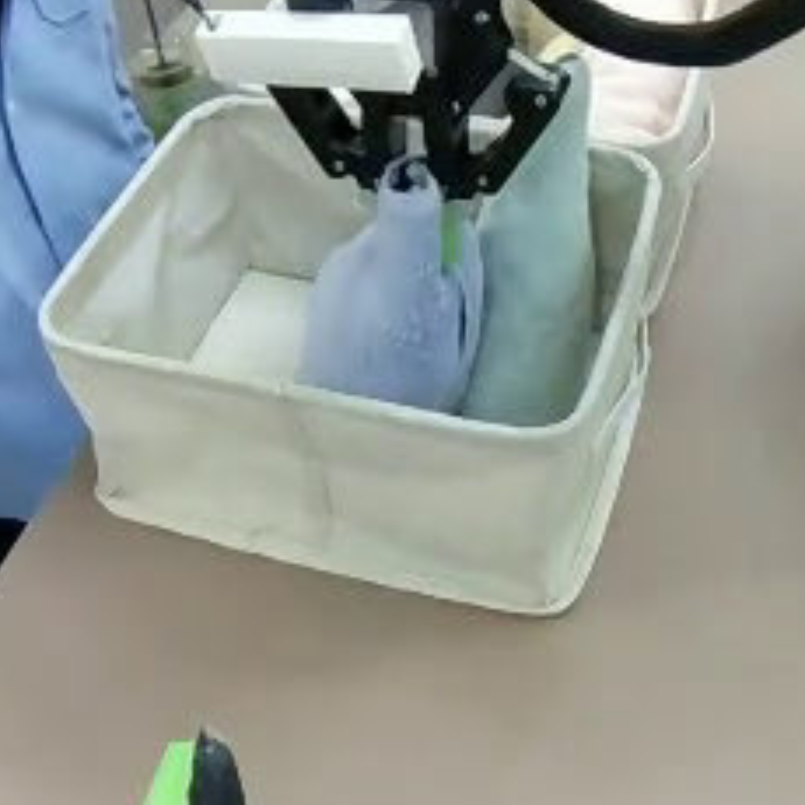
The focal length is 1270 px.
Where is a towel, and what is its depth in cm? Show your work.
Position in the image: (400, 288)
Edges: (323, 266), (481, 297)
Size in pixels = sqrt((481 - 323)^2 + (297 - 266)^2) = 161 px
Physical size: about 7.5 cm
Distance = focal length * physical size / size in pixels = 1270 * 7.5 / 161 = 59.2 cm
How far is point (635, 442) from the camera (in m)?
0.719
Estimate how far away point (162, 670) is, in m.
0.627
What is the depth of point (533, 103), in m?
0.517
